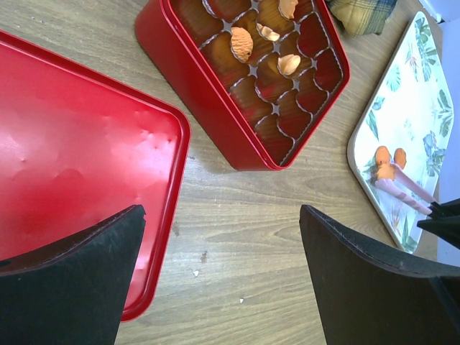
As the wrist camera sees it, which direction, left or right, brings the gripper toward contact with the red lid?
left
In the camera image, which way should you move to go from the gridded insert toward the red lid, right or left?
left
Imagine wiping the image blank with a sideways stroke beginning at the right border. Does the plaid cloth at (363, 17) vanish ahead of the centre point?
yes
If the wrist camera were remounted upside down, on which side of the gridded insert would the gripper show up in its photos, left or right?
right
